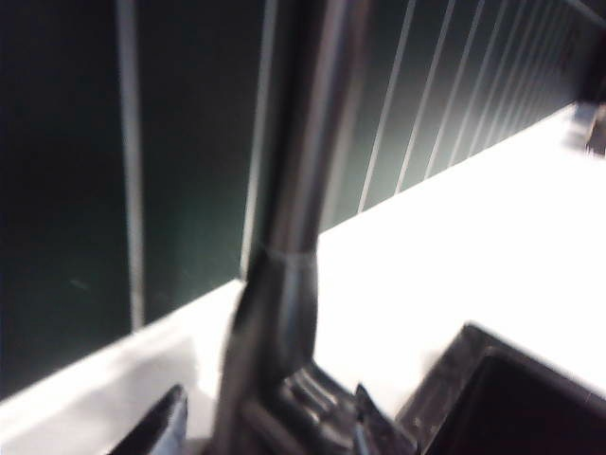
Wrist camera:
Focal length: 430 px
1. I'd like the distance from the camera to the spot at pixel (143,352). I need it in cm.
23.2 cm
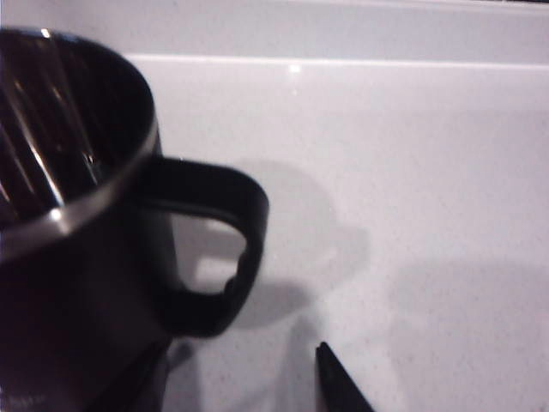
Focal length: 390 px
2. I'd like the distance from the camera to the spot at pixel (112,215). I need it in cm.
8.7 cm
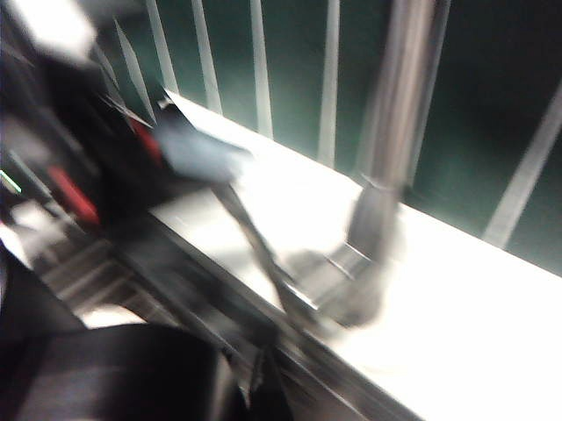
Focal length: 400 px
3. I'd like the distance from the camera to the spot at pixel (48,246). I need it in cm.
39.2 cm
